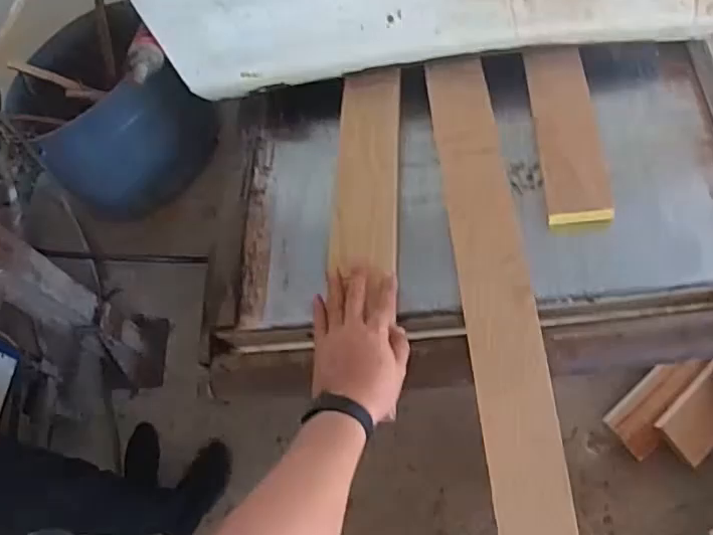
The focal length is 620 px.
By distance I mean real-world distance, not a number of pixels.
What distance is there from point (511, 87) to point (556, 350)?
353 mm

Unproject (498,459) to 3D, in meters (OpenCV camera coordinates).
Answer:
(0.134, 0.186, 0.566)

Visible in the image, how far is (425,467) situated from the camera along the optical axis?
4.502 ft

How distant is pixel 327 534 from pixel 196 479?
3.660 ft

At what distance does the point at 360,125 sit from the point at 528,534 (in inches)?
21.03

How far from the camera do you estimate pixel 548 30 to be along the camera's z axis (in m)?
0.687

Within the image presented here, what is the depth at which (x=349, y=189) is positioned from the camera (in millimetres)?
753

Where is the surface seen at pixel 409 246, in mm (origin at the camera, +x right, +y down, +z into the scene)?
(63, -25, 735)

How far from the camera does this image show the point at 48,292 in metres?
1.379

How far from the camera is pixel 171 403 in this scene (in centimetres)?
168.1

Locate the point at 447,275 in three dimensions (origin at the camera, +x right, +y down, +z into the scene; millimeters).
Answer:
(102, 9, 693)

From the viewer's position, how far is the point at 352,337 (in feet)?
2.022

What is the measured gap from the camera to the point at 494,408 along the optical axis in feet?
1.923

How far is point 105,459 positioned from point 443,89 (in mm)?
1405

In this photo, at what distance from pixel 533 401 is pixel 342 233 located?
0.290 metres

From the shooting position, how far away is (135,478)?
1.523 metres

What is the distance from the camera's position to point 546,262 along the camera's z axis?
2.195 feet
